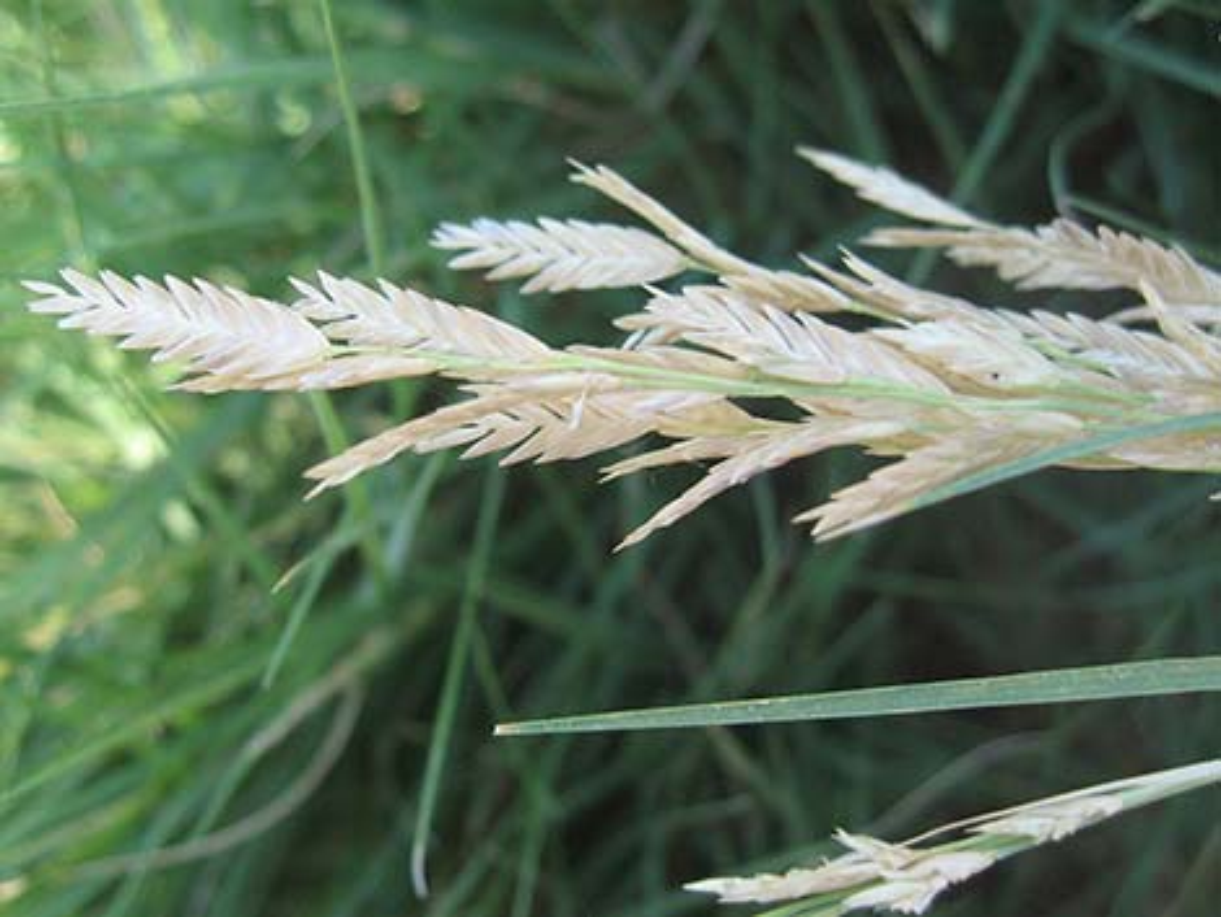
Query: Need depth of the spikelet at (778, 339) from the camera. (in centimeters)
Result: Estimated at 9.9 cm.
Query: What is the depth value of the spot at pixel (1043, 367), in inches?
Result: It's roughly 3.9 in from the lens.
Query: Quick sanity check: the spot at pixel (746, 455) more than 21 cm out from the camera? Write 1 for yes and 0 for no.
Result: 0
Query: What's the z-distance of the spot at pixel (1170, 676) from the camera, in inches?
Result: The spot at pixel (1170, 676) sits about 4.0 in away.
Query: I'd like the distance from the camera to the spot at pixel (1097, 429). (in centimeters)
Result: It's 10.0 cm away.
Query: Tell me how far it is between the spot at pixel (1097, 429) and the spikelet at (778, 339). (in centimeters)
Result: Looks like 1.4 cm.
